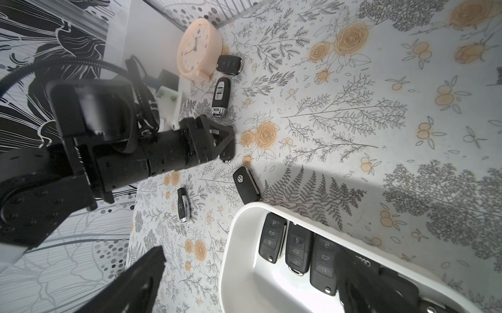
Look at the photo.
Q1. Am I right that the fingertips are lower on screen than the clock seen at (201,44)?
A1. yes

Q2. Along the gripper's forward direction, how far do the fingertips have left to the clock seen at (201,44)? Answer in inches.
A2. ~15.9 in

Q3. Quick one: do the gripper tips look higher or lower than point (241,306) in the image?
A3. higher

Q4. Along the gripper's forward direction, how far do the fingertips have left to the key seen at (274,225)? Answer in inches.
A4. ~5.0 in

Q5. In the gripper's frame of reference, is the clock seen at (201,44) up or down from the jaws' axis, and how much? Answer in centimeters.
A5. up by 12.2 cm

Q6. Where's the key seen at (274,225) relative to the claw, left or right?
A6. right

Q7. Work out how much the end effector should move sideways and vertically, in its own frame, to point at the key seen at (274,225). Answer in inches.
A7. right by 1.5 in; down by 4.4 in

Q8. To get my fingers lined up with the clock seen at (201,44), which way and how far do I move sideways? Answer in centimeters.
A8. left by 11.1 cm

